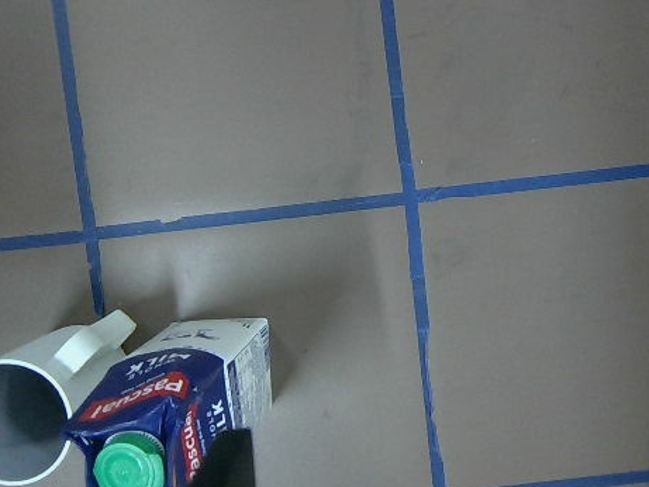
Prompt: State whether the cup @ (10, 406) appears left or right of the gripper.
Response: left

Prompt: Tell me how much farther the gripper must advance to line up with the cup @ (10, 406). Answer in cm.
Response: 29.0 cm

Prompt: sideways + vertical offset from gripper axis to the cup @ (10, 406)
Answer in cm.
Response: 28.8 cm left, then 11.3 cm down

